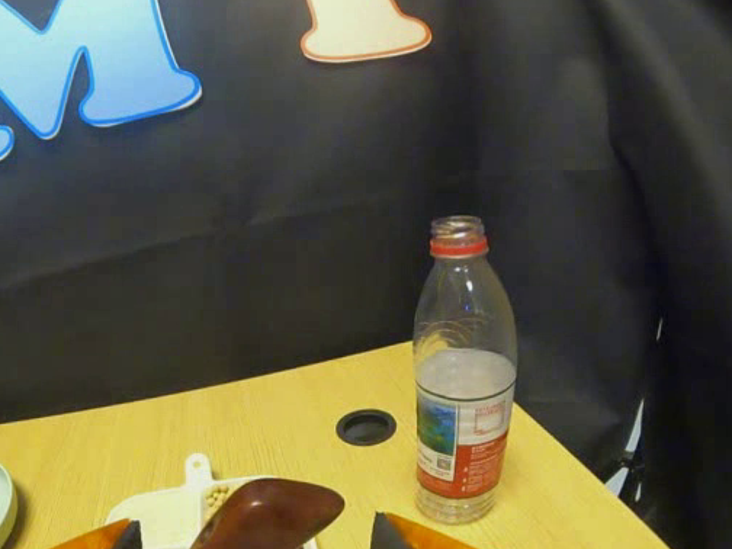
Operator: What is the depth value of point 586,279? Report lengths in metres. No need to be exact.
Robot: Along the camera's viewing axis, point 586,279 is 0.66 m out.
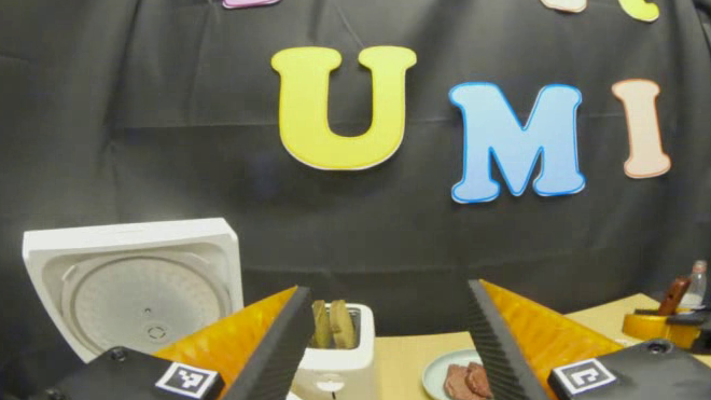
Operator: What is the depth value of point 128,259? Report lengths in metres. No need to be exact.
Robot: Along the camera's viewing axis, point 128,259 is 0.30 m out.
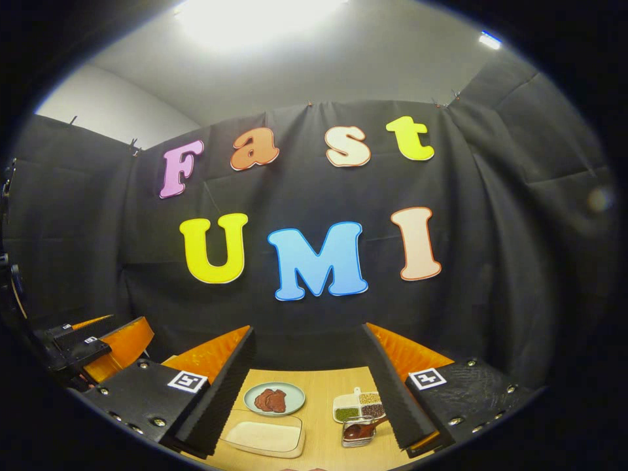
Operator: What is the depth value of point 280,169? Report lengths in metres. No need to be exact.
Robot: Along the camera's viewing axis, point 280,169 is 0.83 m out.
